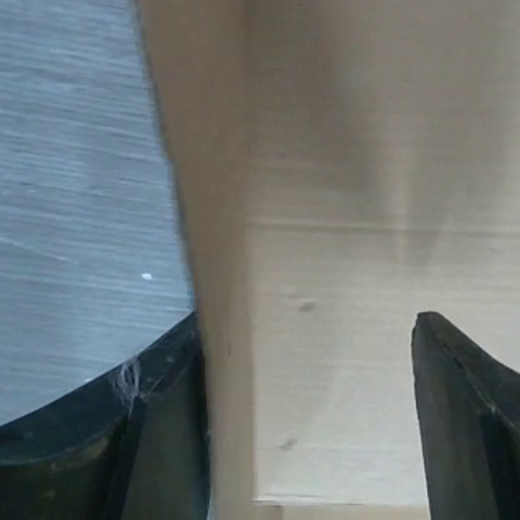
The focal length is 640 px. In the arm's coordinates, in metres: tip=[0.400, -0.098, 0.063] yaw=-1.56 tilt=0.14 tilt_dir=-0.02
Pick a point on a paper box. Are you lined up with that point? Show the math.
Paper box: at (515, 91)
Going straight down, the gripper lands at: (315, 216)
Gap right in the picture ≈ 0.049 m
Gap up in the picture ≈ 0.035 m
Picture right, in the arm's axes = (cos(yaw), sin(yaw)) = (cos(-1.56), sin(-1.56)) = (0.011, -1.000)
Picture up, in the arm's axes = (-sin(yaw), cos(yaw)) = (1.000, 0.011)
Move = gap right × picture right + gap up × picture up = 0.049 × (0.011, -1.000) + 0.035 × (1.000, 0.011) = (0.036, -0.049) m
New position = tip + move = (0.400, -0.098) + (0.036, -0.049) = (0.436, -0.147) m
Distance to move = √(0.036² + (-0.049)²) = 0.061 m
Lined up (within 0.02 m)? 0.061 ≥ 0.02, so no
